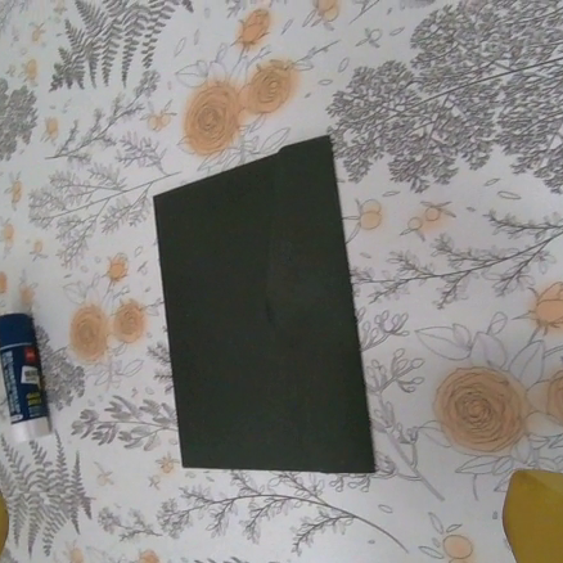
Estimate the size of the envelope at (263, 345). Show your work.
Actual size ≈ 17.4 cm
Endpoints: (242, 166), (279, 470)
Size in pixels = √((279 − 242)² + (470 − 166)²) = 306 px
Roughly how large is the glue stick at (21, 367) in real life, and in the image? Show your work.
Actual size ≈ 9.7 cm
Endpoints: (12, 313), (33, 439)
Size in pixels = √((33 − 12)² + (439 − 313)²) = 128 px
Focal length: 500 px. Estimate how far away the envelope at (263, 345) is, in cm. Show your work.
Distance from the camera = focal length × actual size / size in pixels = 500 × 17.4 / 306 = 28.4 cm
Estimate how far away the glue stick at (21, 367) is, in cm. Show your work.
Distance from the camera = focal length × actual size / size in pixels = 500 × 9.7 / 128 = 37.9 cm
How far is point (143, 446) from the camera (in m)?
0.335
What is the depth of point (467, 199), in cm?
22.9
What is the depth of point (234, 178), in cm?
29.5
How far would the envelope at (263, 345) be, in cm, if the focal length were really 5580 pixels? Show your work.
Distance from the camera = focal length × actual size / size in pixels = 5580 × 17.4 / 306 = 317.3 cm
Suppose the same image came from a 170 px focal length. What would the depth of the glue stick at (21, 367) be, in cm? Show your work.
Distance from the camera = focal length × actual size / size in pixels = 170 × 9.7 / 128 = 12.9 cm
